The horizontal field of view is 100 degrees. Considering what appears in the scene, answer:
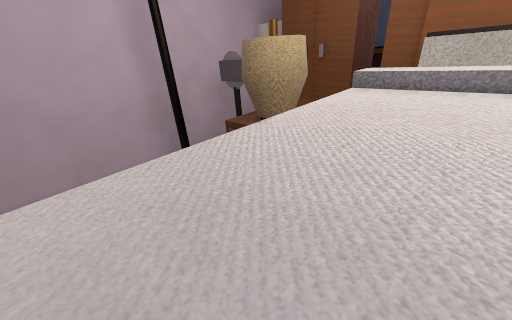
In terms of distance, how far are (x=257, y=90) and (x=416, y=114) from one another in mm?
872

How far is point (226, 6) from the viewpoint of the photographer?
85.06 inches

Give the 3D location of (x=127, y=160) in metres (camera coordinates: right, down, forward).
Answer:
(-1.109, 0.004, 1.855)

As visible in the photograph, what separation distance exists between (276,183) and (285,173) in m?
0.026

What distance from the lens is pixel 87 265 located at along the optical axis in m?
0.167

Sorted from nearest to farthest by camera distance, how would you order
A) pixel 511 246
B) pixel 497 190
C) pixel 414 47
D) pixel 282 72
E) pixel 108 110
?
pixel 511 246 < pixel 497 190 < pixel 282 72 < pixel 414 47 < pixel 108 110

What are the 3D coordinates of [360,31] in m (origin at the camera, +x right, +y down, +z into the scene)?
(0.820, -1.009, 1.687)

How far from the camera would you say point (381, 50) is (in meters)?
2.255

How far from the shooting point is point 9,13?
47.56 inches

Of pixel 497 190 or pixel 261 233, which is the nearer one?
pixel 261 233

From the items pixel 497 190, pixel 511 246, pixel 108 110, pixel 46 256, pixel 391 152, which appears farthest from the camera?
pixel 108 110

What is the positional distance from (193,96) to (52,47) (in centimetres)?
103.4

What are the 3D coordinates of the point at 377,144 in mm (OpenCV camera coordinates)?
(191, -24, 338)

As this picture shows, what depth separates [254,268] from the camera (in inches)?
6.11

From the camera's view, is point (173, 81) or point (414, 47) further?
point (173, 81)

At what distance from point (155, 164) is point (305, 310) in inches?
11.08

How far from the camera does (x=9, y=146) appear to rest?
1336 mm

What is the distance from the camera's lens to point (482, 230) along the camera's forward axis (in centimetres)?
17.2

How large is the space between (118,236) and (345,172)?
252 mm

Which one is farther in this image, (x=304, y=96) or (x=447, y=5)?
(x=304, y=96)

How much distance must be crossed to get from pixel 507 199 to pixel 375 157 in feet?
0.414

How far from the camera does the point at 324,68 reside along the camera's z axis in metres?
1.894

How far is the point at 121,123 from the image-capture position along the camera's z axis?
1750mm
